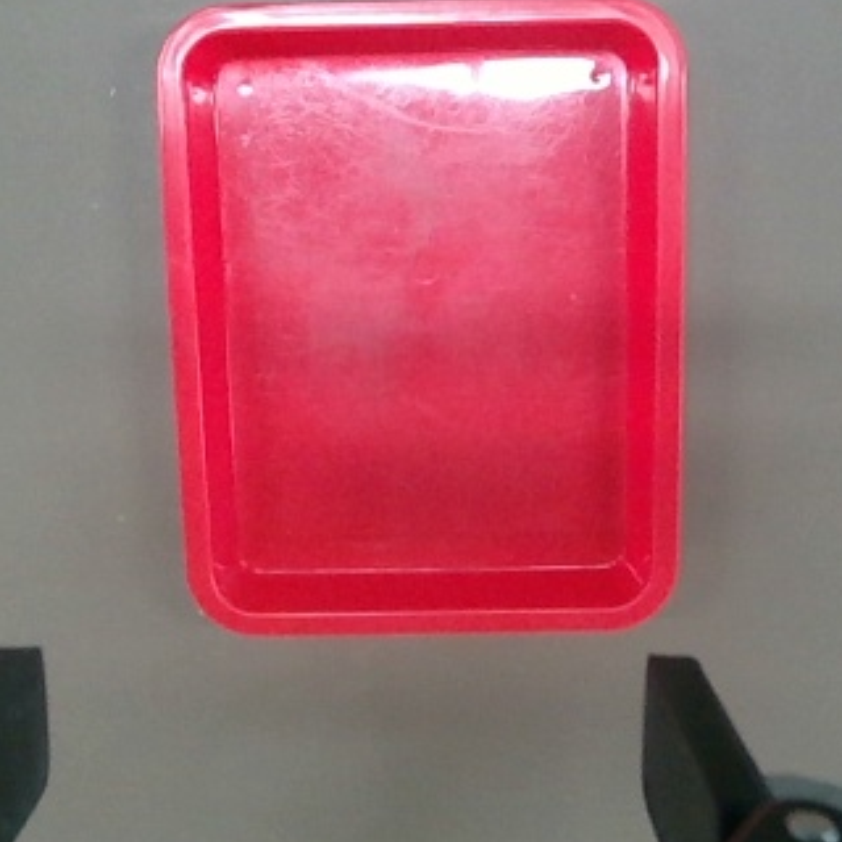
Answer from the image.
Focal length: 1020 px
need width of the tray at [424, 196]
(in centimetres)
26.3
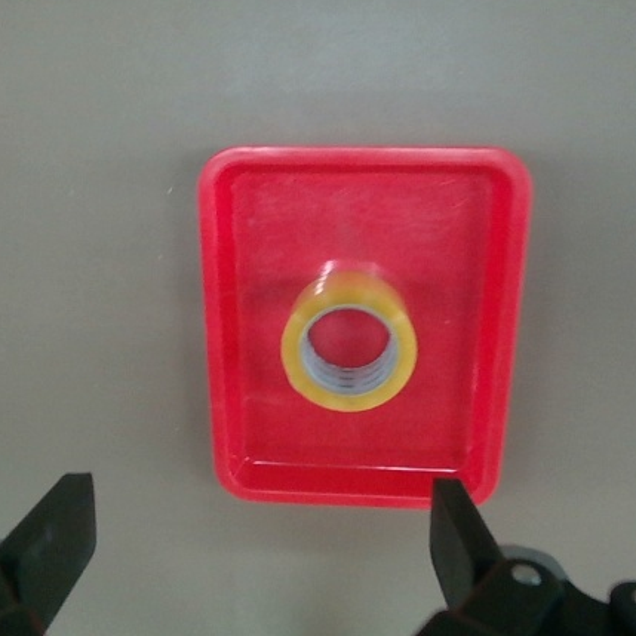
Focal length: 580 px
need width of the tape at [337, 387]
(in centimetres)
11.0
